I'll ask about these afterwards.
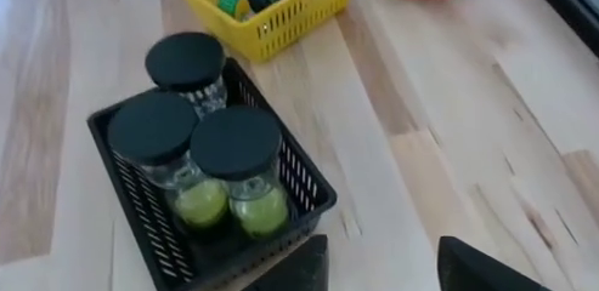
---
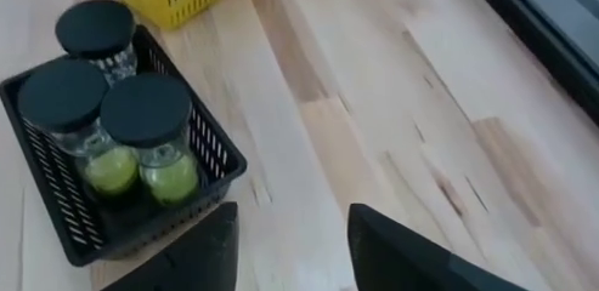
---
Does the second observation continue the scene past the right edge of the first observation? Yes.
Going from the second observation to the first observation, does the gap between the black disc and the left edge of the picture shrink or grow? Grow.
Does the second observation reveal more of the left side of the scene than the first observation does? No.
